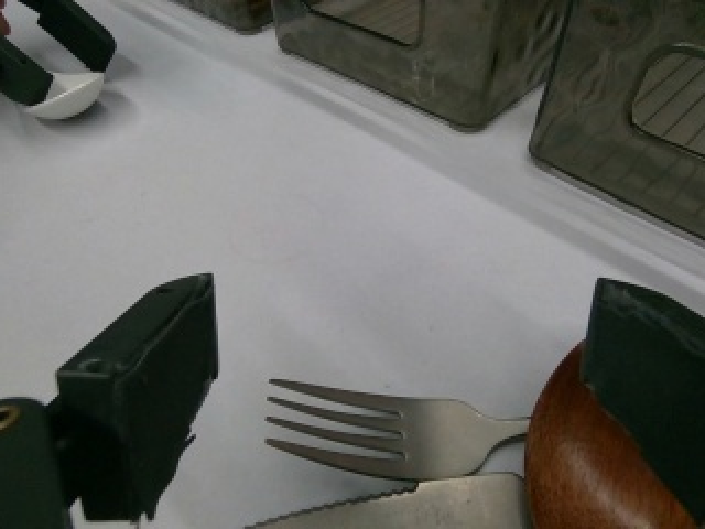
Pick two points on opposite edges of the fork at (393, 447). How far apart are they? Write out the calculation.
Actual size ≈ 2.3 cm
Opposite edges: (390, 478), (399, 397)
Size in pixels = √((399 - 390)² + (478 - 397)²) = 81 px
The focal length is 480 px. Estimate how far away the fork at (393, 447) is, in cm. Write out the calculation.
Depth = focal length · actual size / size in pixels = 480 · 2.3 / 81 = 13.6 cm
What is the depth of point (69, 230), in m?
0.20
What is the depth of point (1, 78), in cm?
22.7
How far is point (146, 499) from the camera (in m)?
0.06
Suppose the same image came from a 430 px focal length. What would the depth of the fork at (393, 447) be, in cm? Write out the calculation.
Depth = focal length · actual size / size in pixels = 430 · 2.3 / 81 = 12.2 cm
